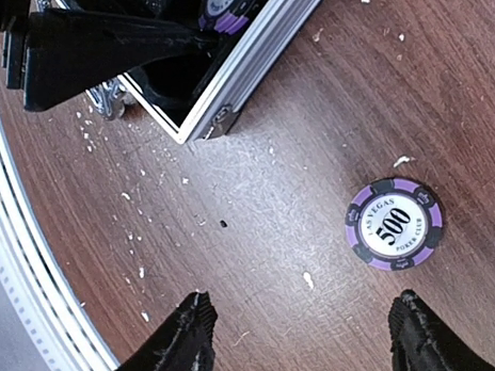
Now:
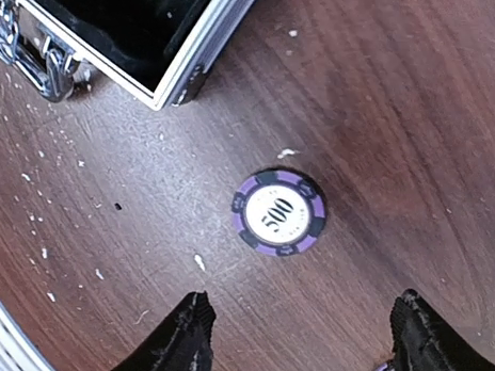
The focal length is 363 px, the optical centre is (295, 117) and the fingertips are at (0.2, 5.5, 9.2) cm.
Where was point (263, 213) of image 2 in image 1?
[378, 225]
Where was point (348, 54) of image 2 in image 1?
[457, 55]
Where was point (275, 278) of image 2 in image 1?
[388, 295]
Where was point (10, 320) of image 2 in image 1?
[98, 338]
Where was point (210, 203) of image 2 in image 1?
[322, 216]
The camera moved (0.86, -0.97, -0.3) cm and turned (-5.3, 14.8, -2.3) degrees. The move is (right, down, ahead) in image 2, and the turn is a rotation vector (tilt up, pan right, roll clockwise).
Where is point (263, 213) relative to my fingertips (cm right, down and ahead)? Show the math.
In image 1: (378, 225)
Lens distortion: too large to triangulate
Depth by eye ≈ 14.9 cm
Right of the camera ≈ -1.4 cm
Down from the camera ≈ 4.1 cm
From the fingertips = (right, down, depth) − fingertips = (-1.4, 4.1, 14.9) − (0.2, 5.5, 9.2) = (-1.6, -1.4, 5.7) cm
If I closed now, would that point be between the fingertips? no
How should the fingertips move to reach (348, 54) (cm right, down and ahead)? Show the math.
In image 1: (457, 55)
Lens distortion: too large to triangulate
Depth by eye ≈ 14.2 cm
Right of the camera = (x − centre x) × depth / focal length = (348 − 295) × 14.2 / 363 = 2.1 cm
Down from the camera = (y − centre y) × depth / focal length = (54 − 117) × 14.2 / 363 = -2.5 cm
From the fingertips = (right, down, depth) − fingertips = (2.1, -2.5, 14.2) − (0.2, 5.5, 9.2) = (1.9, -8.0, 5.0) cm
If I closed now, would that point be between the fingertips? no
